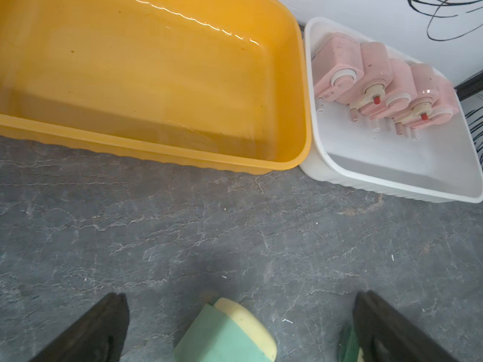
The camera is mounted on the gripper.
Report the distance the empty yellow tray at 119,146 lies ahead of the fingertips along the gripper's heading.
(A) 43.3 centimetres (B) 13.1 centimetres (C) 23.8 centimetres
(B)

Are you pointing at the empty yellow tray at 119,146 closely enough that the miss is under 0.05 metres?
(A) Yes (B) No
(B)

